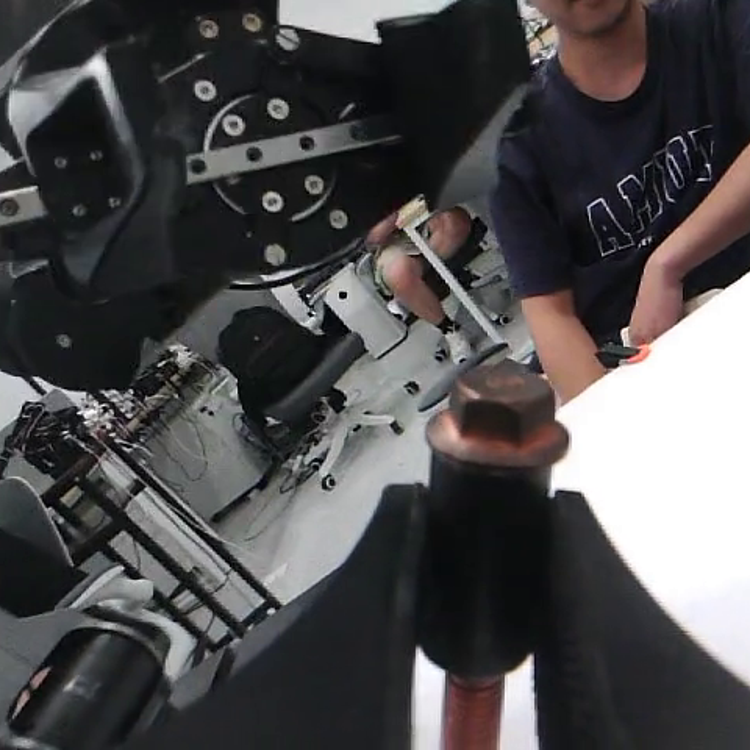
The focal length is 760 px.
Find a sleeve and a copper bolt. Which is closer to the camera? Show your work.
Sleeve: at (530, 233), depth: about 94.7 cm
Copper bolt: at (474, 702), depth: about 11.8 cm
Depths: 11.8 < 94.7
Closer to the camera: copper bolt
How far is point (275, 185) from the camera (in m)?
0.214
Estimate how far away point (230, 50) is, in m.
0.211
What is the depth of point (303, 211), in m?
0.218
